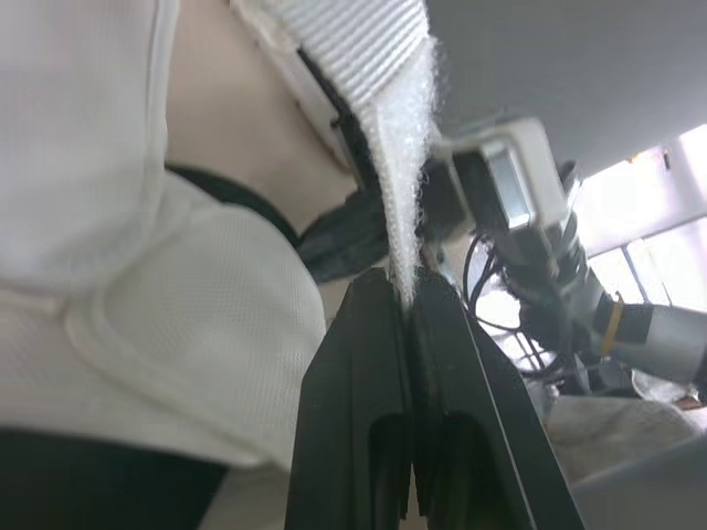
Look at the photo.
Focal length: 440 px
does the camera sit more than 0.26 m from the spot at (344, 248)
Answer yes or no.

No

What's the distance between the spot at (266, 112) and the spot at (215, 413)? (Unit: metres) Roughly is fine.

0.26

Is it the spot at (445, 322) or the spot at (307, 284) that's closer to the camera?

spot at (445, 322)

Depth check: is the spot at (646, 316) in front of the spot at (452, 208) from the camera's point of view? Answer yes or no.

No

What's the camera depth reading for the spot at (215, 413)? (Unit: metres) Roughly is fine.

0.10

